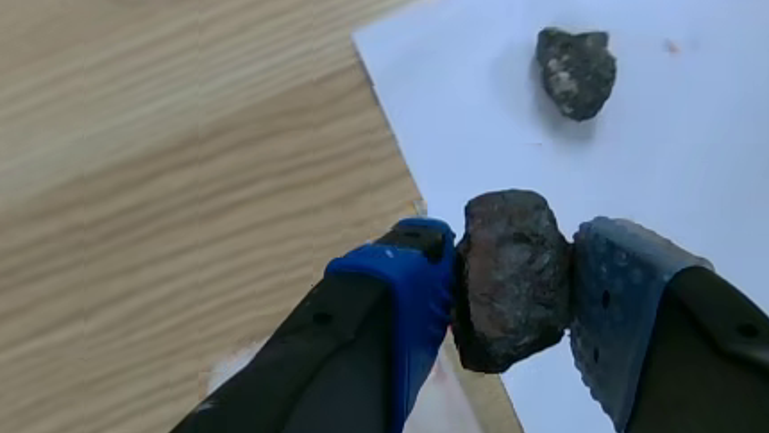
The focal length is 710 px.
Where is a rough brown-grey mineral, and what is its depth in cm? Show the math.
Position in the image: (512, 287)
Opposite edges: (510, 366), (515, 191)
Apparent size = sqrt((515 - 510)^2 + (366 - 191)^2) = 175 px
Physical size: about 3.3 cm
Distance from the camera = focal length * physical size / apparent size = 710 * 3.3 / 175 = 13.4 cm
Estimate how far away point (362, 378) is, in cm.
10.3
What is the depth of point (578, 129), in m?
0.209
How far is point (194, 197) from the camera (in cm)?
20.6
